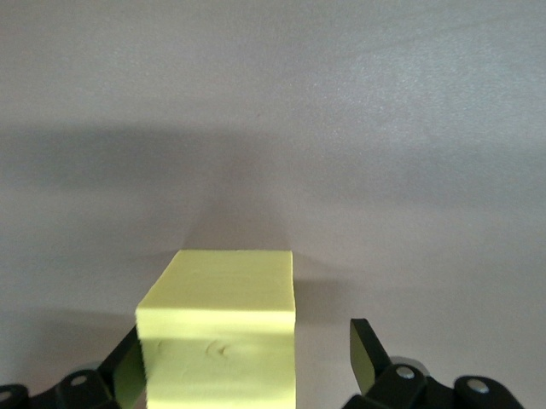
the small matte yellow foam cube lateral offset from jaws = left 1.1 cm
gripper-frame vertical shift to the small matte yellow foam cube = up 2.3 cm
